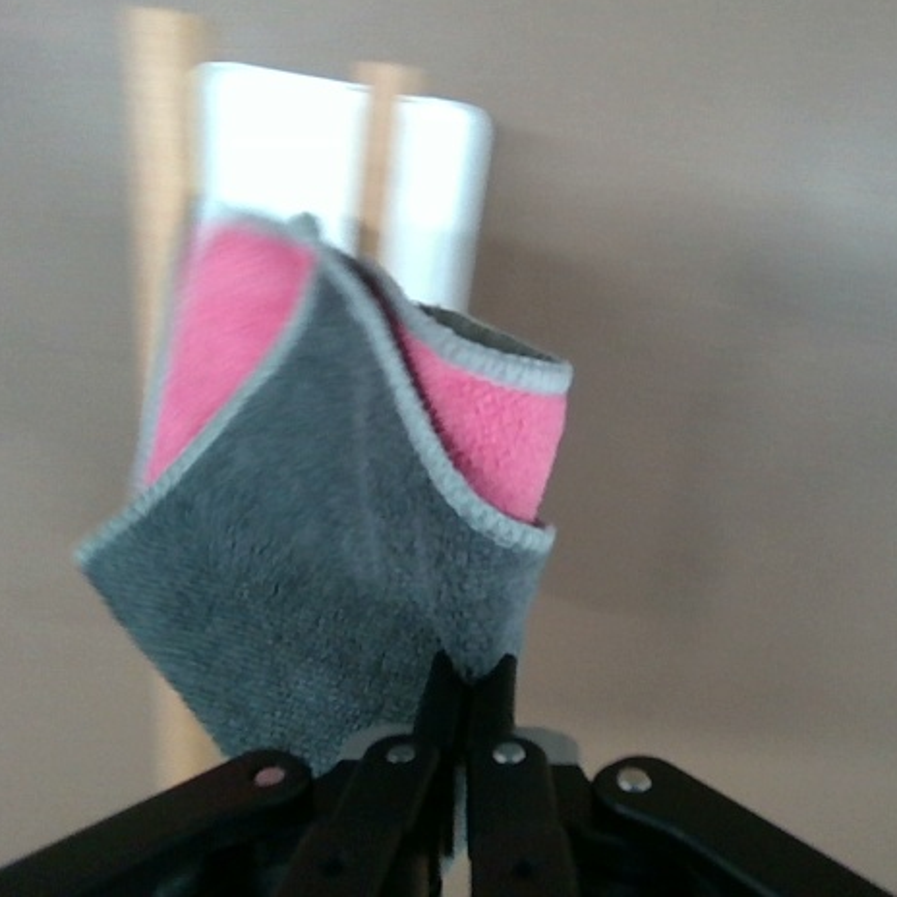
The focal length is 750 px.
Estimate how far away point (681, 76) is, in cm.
29.1
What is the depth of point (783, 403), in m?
0.34
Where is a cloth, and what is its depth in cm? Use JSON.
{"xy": [327, 528], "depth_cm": 15.2}
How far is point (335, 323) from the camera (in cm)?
14.5
